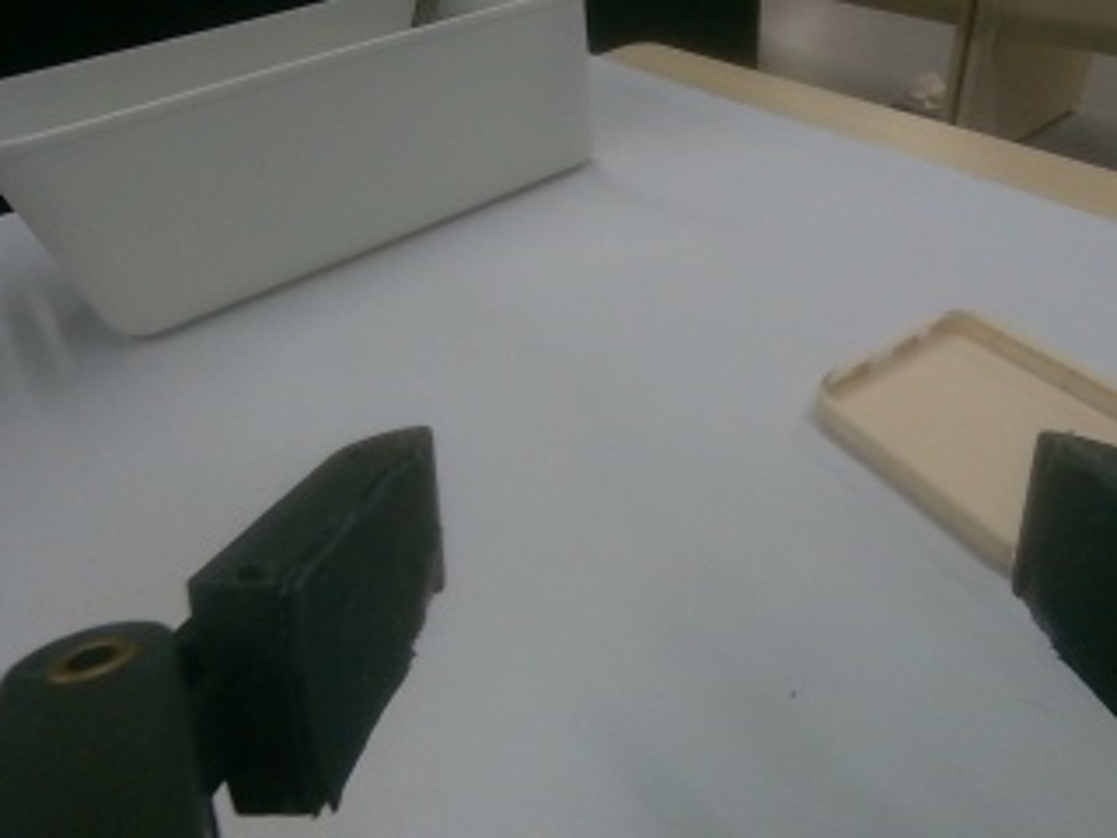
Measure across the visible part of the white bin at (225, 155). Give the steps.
Physical size: about 25.5 cm
Edge pixels: (24, 219), (584, 85)
Size in the image = sqrt((584 - 24)^2 + (219 - 85)^2) = 576 px
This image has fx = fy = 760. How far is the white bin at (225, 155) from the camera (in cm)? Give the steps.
Depth = focal length * physical size / size in the image = 760 * 25.5 / 576 = 33.6 cm
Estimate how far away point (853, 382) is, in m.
0.281
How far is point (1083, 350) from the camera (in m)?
0.285
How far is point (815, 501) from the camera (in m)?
0.242
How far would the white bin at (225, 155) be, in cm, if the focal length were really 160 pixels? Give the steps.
Depth = focal length * physical size / size in the image = 160 * 25.5 / 576 = 7.1 cm
